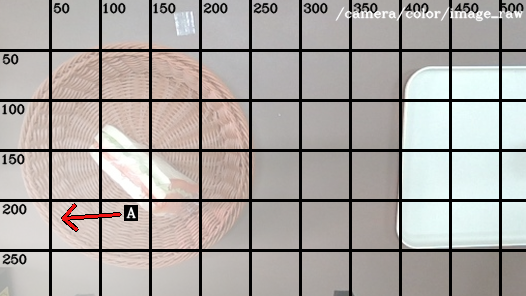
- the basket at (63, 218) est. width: 0.296 m
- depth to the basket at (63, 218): 0.533 m
